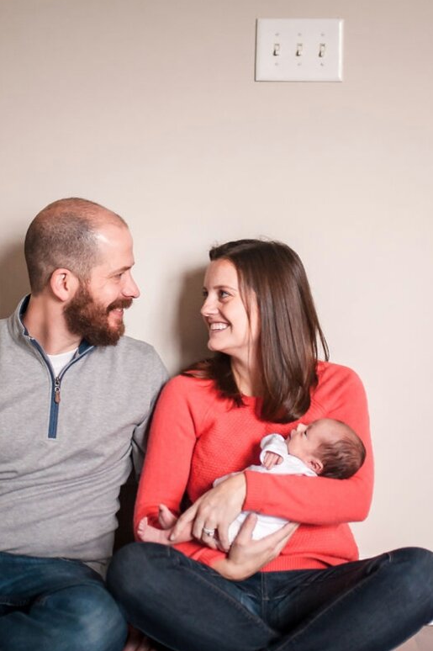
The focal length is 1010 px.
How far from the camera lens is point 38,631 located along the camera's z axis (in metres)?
1.52

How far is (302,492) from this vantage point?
1.68 m

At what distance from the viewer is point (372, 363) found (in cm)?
199

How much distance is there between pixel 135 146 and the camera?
200cm

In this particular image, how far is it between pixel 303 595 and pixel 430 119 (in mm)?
928

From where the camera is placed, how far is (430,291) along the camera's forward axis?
198 cm

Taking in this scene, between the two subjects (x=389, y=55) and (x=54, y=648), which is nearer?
(x=54, y=648)

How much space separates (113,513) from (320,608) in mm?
439

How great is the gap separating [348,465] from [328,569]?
0.59 feet

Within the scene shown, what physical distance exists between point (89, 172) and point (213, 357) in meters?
0.45

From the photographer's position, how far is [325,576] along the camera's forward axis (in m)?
1.72

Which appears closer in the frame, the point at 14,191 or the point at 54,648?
the point at 54,648

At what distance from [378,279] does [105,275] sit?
0.55 meters

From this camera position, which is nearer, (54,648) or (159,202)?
(54,648)

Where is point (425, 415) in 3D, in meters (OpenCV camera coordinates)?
(0.41, 0.17, 1.99)

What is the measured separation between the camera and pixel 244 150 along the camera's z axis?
1983mm

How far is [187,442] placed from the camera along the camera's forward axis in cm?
181

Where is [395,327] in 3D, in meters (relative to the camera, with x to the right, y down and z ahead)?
(0.35, 0.00, 1.98)

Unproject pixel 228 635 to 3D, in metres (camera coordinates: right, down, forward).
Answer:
(0.02, 0.48, 1.61)

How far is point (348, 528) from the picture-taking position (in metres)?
1.82

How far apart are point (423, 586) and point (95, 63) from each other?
3.81 ft
